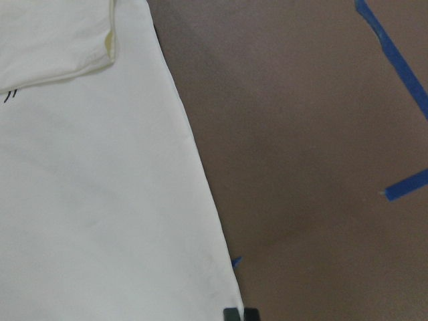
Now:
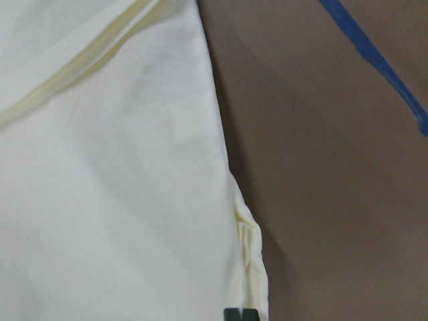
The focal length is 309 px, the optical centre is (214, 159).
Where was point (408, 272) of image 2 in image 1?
[334, 123]
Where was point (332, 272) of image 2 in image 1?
[269, 121]
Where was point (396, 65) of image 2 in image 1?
out of view
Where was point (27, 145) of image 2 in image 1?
out of view
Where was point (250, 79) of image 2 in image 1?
out of view
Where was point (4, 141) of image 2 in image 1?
out of view
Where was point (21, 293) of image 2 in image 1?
out of view
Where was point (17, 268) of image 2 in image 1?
out of view
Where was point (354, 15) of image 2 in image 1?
out of view
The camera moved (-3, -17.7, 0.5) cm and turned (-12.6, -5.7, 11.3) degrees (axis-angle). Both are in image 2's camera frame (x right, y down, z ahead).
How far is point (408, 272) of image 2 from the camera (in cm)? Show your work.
Match in image 1: (334, 123)
Lens distortion: small
Without the rotation = (334, 123) rotated by (12.6, 5.7, -11.3) degrees = (362, 19)
Shift in y = 19 − 272 = -253 px
Pixels from centre = 19 − 159 = -140 px
Depth = (focal length × move down − pixels from centre × move ahead) ÷ shift = (309 × (-17.7) − (-140) × 0.5) ÷ (-253) = (-5469.3 − (-70)) ÷ (-253) = -5399.3 ÷ (-253) = 21.3 cm
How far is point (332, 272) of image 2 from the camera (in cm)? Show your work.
Match in image 1: (269, 121)
Lens distortion: small
Without the rotation = (269, 121) rotated by (12.6, 5.7, -11.3) degrees = (289, 33)
Shift in y = 33 − 272 = -239 px
Pixels from centre = 33 − 159 = -126 px
Depth = (focal length × move down − pixels from centre × move ahead) ÷ shift = (309 × (-17.7) − (-126) × 0.5) ÷ (-239) = (-5469.3 − (-63)) ÷ (-239) = -5406.3 ÷ (-239) = 22.6 cm
